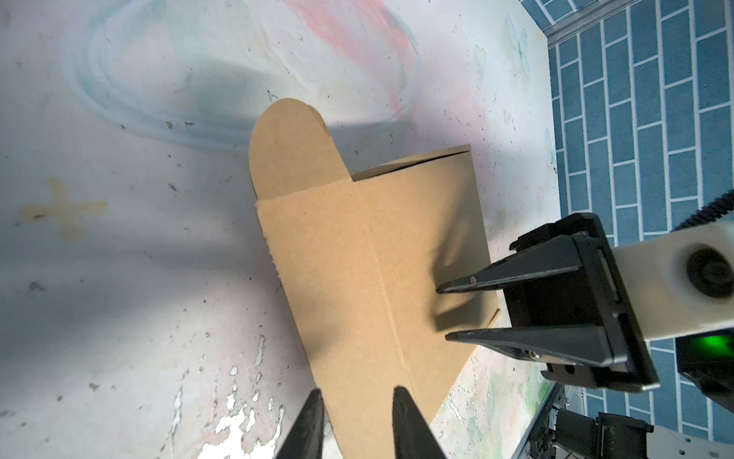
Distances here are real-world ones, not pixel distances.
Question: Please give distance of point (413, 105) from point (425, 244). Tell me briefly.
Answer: The Euclidean distance from point (413, 105) to point (425, 244) measures 15.8 centimeters.

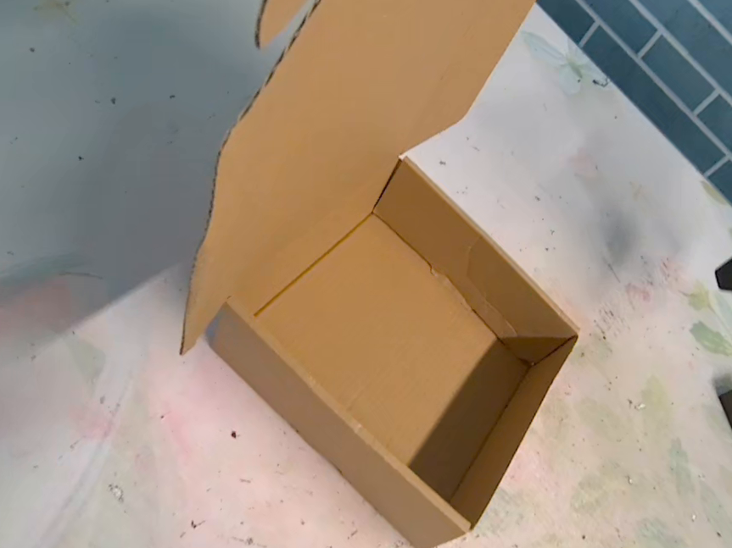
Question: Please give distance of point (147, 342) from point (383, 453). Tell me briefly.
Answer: The Euclidean distance from point (147, 342) to point (383, 453) measures 13.1 centimeters.

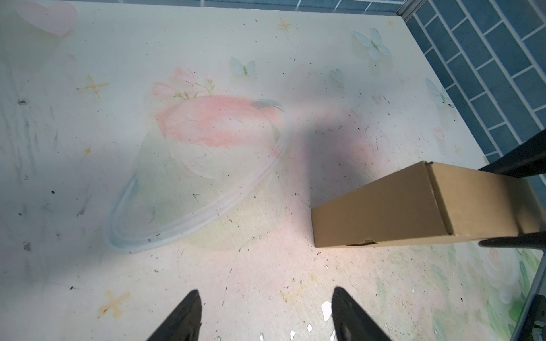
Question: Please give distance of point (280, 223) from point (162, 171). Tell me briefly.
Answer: The Euclidean distance from point (280, 223) to point (162, 171) measures 15.3 centimeters.

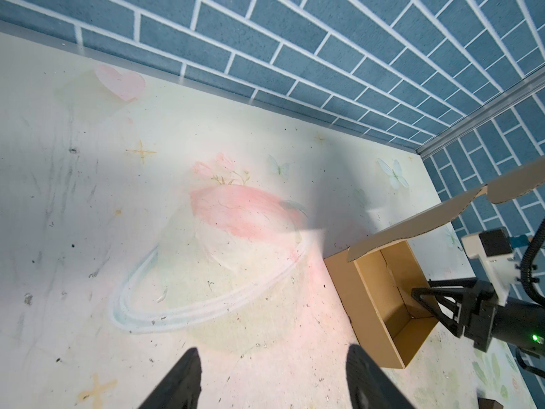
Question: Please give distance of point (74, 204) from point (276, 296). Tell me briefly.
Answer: The Euclidean distance from point (74, 204) to point (276, 296) measures 22.5 centimeters.

